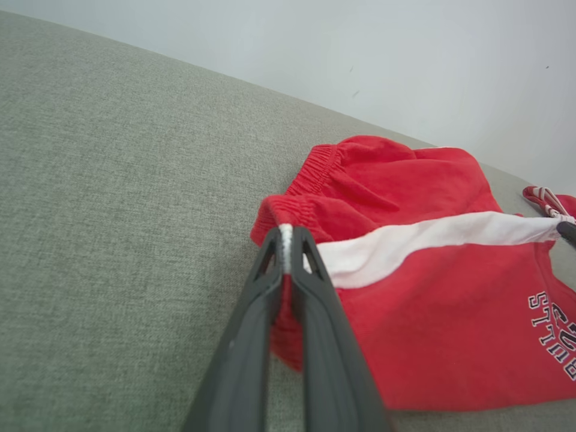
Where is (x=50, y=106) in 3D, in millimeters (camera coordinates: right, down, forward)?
(-149, -69, 176)

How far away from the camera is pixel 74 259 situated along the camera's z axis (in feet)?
0.392

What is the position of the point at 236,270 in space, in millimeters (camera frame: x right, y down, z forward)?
(-27, 28, 147)

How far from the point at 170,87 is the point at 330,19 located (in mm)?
365

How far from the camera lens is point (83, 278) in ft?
0.380

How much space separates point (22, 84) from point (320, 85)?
468 millimetres

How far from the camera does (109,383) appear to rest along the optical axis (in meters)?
0.097

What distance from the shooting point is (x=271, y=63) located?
1.698 feet

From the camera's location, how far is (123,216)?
0.142 metres

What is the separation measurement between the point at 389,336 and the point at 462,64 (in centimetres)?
62.0

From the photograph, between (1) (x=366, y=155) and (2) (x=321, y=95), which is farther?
(2) (x=321, y=95)

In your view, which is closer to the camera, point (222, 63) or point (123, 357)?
point (123, 357)

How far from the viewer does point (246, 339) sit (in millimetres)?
63

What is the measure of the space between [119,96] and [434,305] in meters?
0.256

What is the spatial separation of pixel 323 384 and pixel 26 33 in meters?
0.348

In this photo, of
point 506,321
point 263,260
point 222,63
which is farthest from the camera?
point 222,63

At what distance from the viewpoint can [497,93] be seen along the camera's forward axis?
2.016 ft

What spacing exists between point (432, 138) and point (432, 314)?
1.976 ft

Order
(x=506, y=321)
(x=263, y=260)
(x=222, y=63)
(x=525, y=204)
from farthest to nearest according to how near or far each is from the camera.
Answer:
(x=222, y=63), (x=525, y=204), (x=506, y=321), (x=263, y=260)

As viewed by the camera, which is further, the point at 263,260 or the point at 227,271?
the point at 227,271

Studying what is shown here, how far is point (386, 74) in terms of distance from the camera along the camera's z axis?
0.562 m

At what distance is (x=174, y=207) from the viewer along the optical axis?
15.9cm

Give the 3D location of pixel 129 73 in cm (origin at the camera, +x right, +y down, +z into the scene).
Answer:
(-13.4, -12.1, 24.4)
